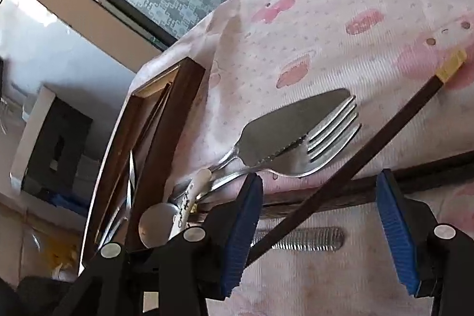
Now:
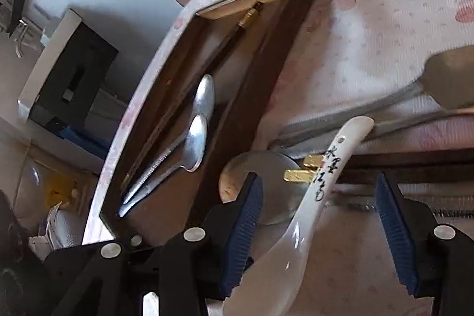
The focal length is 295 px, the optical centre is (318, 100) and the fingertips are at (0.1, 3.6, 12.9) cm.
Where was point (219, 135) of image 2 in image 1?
[136, 197]
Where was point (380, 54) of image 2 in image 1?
[226, 124]
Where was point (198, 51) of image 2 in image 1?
[137, 125]
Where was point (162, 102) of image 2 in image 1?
[115, 170]
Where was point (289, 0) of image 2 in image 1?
[177, 84]
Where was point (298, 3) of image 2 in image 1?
[185, 85]
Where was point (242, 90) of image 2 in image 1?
[147, 163]
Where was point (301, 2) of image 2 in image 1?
[189, 83]
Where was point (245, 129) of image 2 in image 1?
[153, 189]
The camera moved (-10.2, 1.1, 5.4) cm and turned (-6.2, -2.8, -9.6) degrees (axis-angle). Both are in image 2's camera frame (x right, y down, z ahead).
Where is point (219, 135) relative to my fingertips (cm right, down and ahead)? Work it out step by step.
Same point in image 1: (136, 197)
Lens distortion: too large to triangulate
Depth ≈ 18.0 cm
Right of the camera ≈ -6.3 cm
Down from the camera ≈ 2.2 cm
Offset = (right, down, depth) - fingertips = (-6.3, 2.2, 18.0) - (0.1, 3.6, 12.9) = (-6.4, -1.4, 5.1) cm
Between the fingers? no
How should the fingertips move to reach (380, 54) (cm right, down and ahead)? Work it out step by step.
Same point in image 1: (226, 124)
Lens distortion: small
Corrected for the turn = (226, 124) rotated by (6.2, 2.8, 9.6) degrees = (242, 78)
Disparity in x = 242 - 380 = -138 px
Pixels from centre = 242 - 318 = -76 px
Depth = (focal length · move right - pixels from centre · move ahead) / disparity = (295 · (-10.2) - (-76) · 5.4) / (-138) = (-3009 - (-410.4)) / (-138) = -2598.6 / (-138) = 18.8 cm
Right of the camera = (x - centre x) · depth / focal length = (380 - 318) · 18.8 / 295 = 4.0 cm
Down from the camera = (y - centre y) · depth / focal length = (54 - 100) · 18.8 / 295 = -2.9 cm
Offset = (right, down, depth) - fingertips = (4.0, -2.9, 18.8) - (0.1, 3.6, 12.9) = (3.9, -6.5, 5.9) cm
Between the fingers? no
